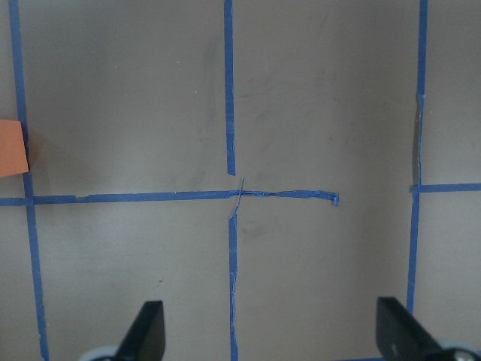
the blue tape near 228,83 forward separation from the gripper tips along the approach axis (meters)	0.274
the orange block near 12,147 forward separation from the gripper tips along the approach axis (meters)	0.234
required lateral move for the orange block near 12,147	left
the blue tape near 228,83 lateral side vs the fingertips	left
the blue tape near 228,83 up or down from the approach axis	up
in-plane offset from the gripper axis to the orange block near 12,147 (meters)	0.271 left / 0.072 up
